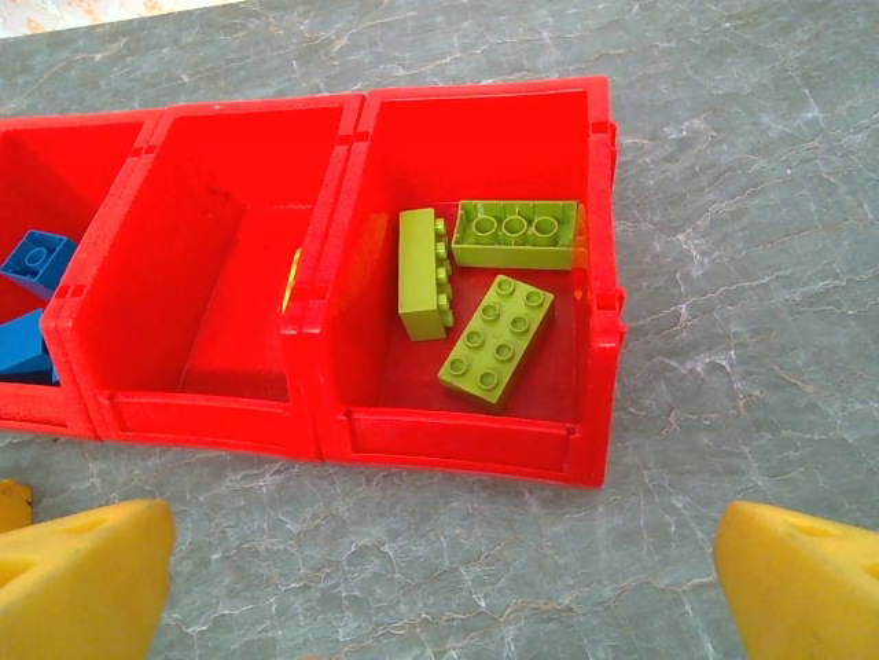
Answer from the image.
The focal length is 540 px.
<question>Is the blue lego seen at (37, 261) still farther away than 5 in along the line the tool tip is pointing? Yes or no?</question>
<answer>Yes.</answer>
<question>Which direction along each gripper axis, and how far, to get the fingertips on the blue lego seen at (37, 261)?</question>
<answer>Left by 25 cm, down by 3 cm, forward by 24 cm.</answer>
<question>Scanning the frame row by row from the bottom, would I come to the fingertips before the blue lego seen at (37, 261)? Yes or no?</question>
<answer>Yes.</answer>
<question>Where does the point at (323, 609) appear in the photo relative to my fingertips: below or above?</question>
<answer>Below.</answer>
